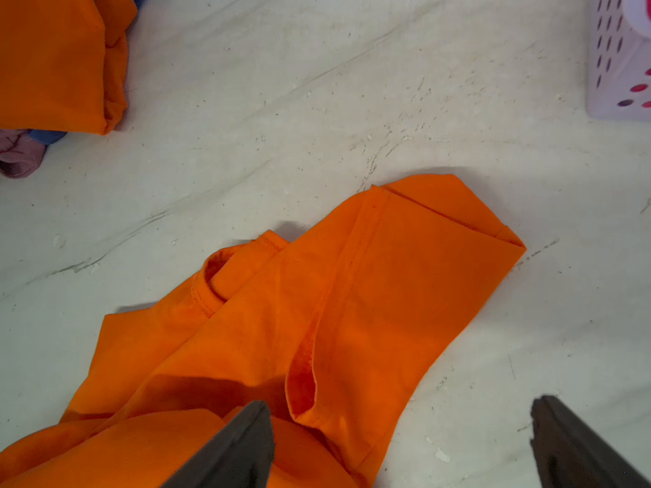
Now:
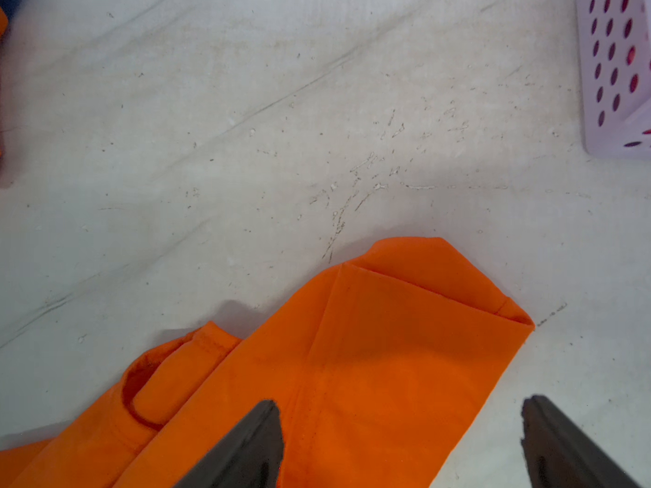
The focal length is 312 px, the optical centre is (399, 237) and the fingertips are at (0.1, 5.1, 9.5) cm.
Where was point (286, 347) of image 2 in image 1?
[323, 248]
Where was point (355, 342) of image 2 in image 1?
[377, 248]
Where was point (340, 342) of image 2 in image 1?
[366, 246]
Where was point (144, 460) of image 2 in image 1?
[213, 321]
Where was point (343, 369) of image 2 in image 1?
[366, 268]
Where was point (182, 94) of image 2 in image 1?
[258, 64]
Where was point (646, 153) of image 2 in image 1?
[639, 113]
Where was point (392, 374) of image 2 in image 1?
[405, 277]
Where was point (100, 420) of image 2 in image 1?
[188, 291]
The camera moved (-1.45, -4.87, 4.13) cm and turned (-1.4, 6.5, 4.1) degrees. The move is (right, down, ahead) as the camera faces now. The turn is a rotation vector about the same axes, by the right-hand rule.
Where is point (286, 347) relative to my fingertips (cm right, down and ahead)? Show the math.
Match in image 1: (323, 248)
Lens distortion: small
Corrected for the turn = (323, 248) rotated by (1.4, -6.5, -4.1) degrees = (285, 248)
Parallax in y = 248 - 347 = -99 px
Pixels from centre = 248 - 237 = 11 px
Depth = (focal length × move down - pixels from centre × move ahead) / parallax = (312 × (-4.87) - 11 × 4.13) / (-99) = (-1519.44 - 45.43) / (-99) = -1564.87 / (-99) = 15.8 cm
Right of the camera ≈ -5.7 cm
Down from the camera ≈ 5.2 cm
Offset = (right, down, depth) - fingertips = (-5.7, 5.2, 15.8) - (0.1, 5.1, 9.5) = (-5.8, 0.1, 6.3) cm
Between the fingers? no
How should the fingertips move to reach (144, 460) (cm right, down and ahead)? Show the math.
Match in image 1: (213, 321)
Lens distortion: small
Corrected for the turn = (213, 321) rotated by (1.4, -6.5, -4.1) degrees = (170, 334)
Parallax in y = 334 - 460 = -126 px
Pixels from centre = 334 - 237 = 97 px
Depth = (focal length × move down - pixels from centre × move ahead) / parallax = (312 × (-4.87) - 97 × 4.13) / (-126) = (-1519.44 - 400.61) / (-126) = -1920.05 / (-126) = 15.2 cm
Right of the camera ≈ -12.5 cm
Down from the camera ≈ 10.2 cm
Offset = (right, down, depth) - fingertips = (-12.5, 10.2, 15.2) - (0.1, 5.1, 9.5) = (-12.6, 5.1, 5.7) cm
Between the fingers? no
